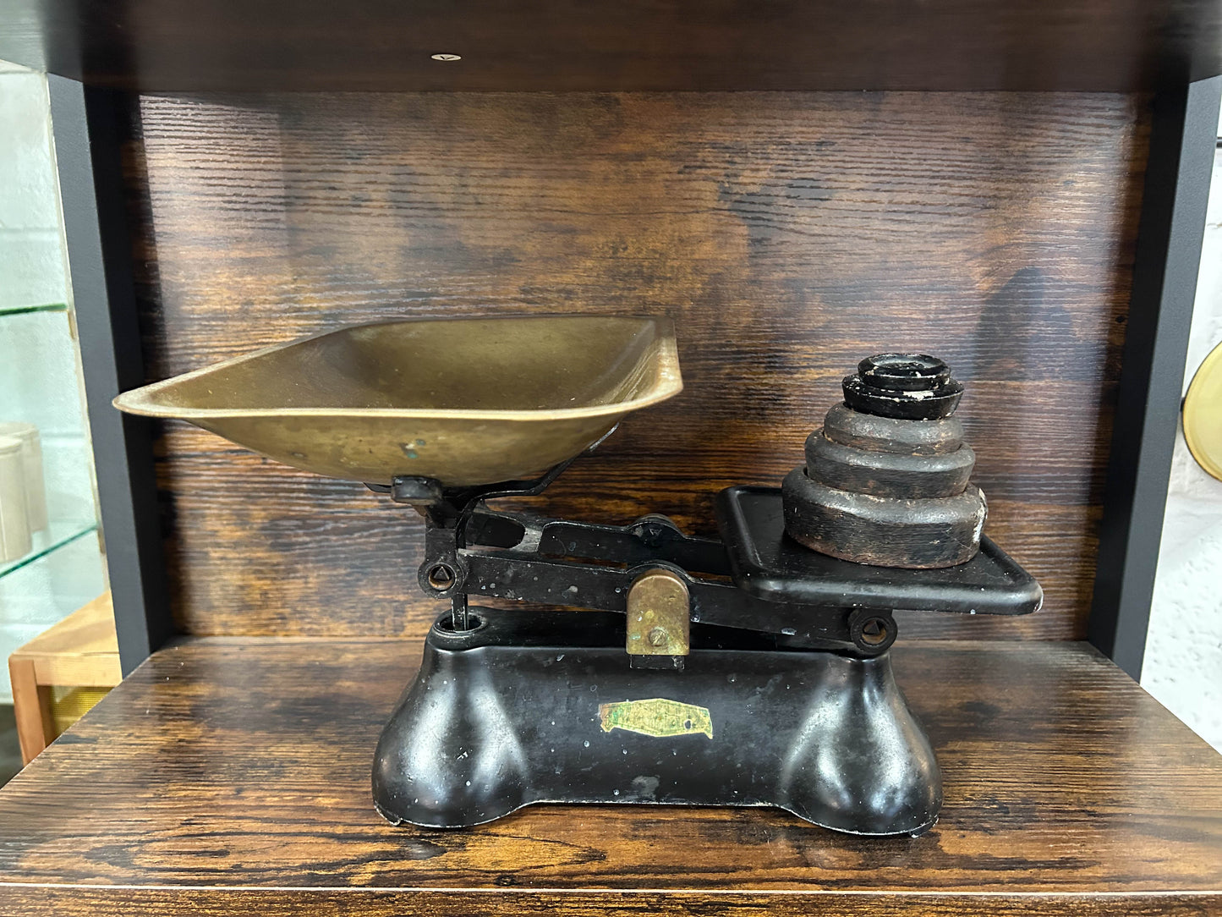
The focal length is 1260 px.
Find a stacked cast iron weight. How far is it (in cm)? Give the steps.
Location: (890, 471)
Edge pixels: (873, 564), (914, 354)
Span in pixels = √((914 - 873)² + (564 - 354)²) = 214 px
True span ≈ 8.5 cm
Distance = focal length × true span / span in pixels = 1260 × 8.5 / 214 = 50.0 cm
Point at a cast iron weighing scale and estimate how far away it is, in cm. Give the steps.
Location: (643, 587)
Edge pixels: (123, 397), (1032, 609)
Span in pixels = √((1032 - 123)² + (609 - 397)²) = 933 px
True span ≈ 38.0 cm
Distance = focal length × true span / span in pixels = 1260 × 38.0 / 933 = 51.3 cm
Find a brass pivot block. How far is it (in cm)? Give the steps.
Location: (659, 615)
Edge pixels: (659, 568), (666, 667)
Span in pixels = √((666 - 659)² + (667 - 568)²) = 99 px
True span ≈ 3.9 cm
Distance = focal length × true span / span in pixels = 1260 × 3.9 / 99 = 49.6 cm
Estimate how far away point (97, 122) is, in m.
0.608
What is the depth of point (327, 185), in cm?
62.8
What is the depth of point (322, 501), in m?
0.672
